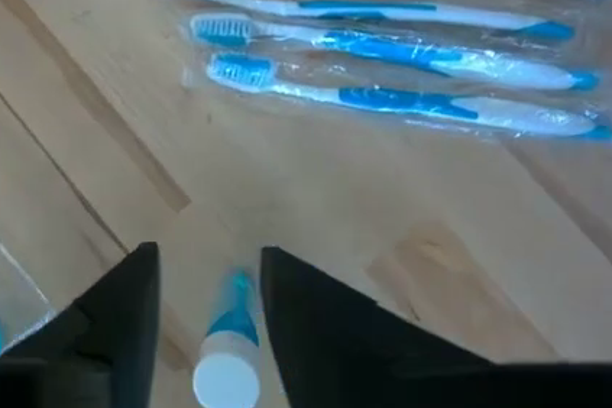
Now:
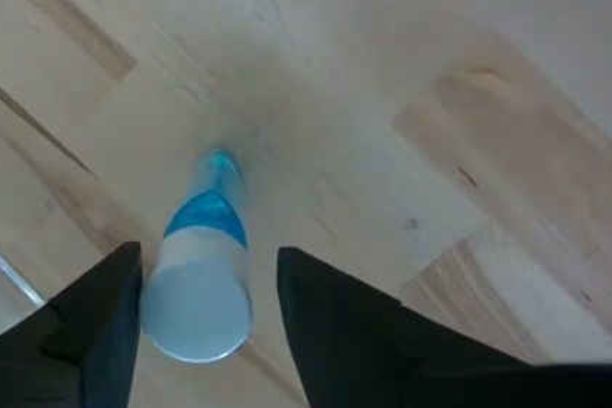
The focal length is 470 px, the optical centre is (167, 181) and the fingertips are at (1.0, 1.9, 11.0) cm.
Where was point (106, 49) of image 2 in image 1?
[170, 189]
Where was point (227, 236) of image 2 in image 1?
[247, 339]
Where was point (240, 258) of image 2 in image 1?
[255, 353]
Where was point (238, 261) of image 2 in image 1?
[253, 355]
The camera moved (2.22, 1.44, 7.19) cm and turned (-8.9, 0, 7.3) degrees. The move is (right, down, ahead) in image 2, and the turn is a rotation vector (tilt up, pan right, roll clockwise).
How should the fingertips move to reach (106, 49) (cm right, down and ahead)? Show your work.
Same point in image 1: (170, 189)
Lens distortion: small
Corrected for the turn = (170, 189) rotated by (8.9, 0, -7.3) degrees = (166, 115)
Shift in y = 115 - 49 = 66 px
Pixels from centre = 115 - 181 = -66 px
Depth = (focal length · move down - pixels from centre · move ahead) / shift = (470 · 1.44 - (-66) · 7.19) / 66 = (676.8 - (-474.54)) / 66 = 1151.34 / 66 = 17.4 cm
Right of the camera = (x - centre x) · depth / focal length = (106 - 167) · 17.4 / 470 = -2.3 cm
Down from the camera = (y - centre y) · depth / focal length = (49 - 181) · 17.4 / 470 = -4.9 cm
Offset = (right, down, depth) - fingertips = (-2.3, -4.9, 17.4) - (1.0, 1.9, 11.0) = (-3.3, -6.8, 6.4) cm
If I closed now, would that point be between the fingertips? no
